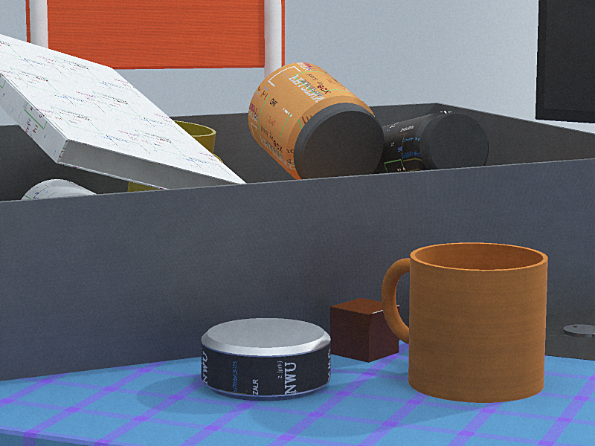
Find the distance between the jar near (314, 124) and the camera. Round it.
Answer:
130 cm
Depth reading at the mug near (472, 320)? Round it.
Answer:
98 cm
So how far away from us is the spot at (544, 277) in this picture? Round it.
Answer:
100 cm
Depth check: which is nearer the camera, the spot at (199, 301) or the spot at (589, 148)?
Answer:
The spot at (199, 301)
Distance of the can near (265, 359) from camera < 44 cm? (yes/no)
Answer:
No
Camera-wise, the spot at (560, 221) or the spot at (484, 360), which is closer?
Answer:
The spot at (484, 360)
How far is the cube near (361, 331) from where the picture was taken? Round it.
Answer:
108 cm
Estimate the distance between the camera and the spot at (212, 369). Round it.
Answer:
100 cm
